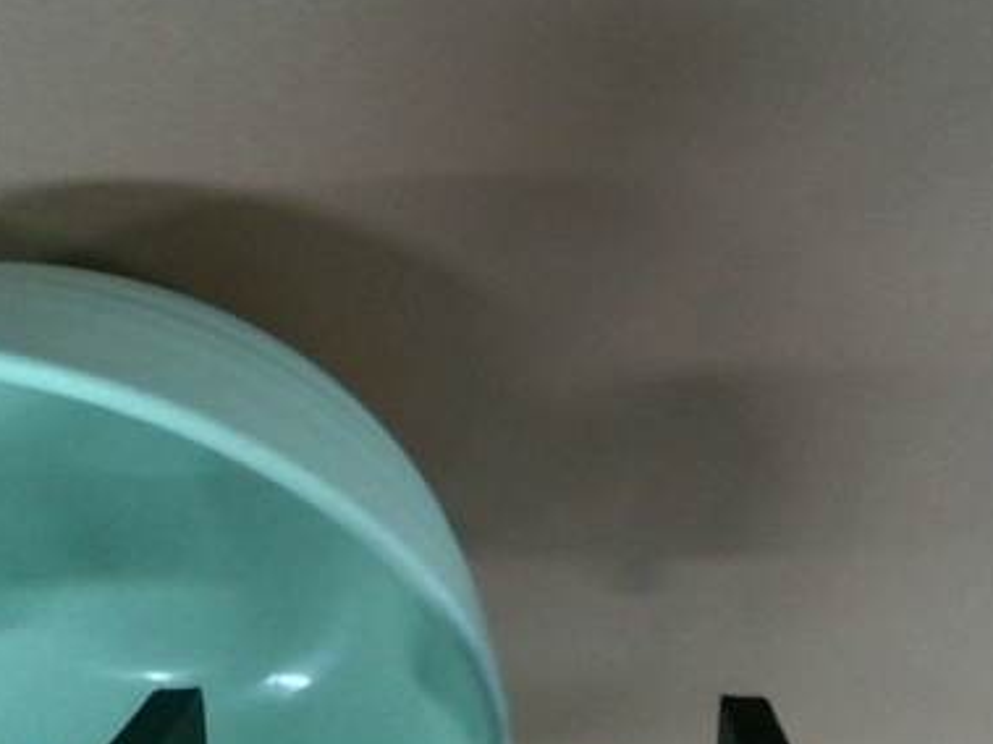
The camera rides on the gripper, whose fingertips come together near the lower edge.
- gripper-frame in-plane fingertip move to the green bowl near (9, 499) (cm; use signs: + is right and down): [-7.7, -3.6]
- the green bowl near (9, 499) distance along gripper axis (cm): 1.0
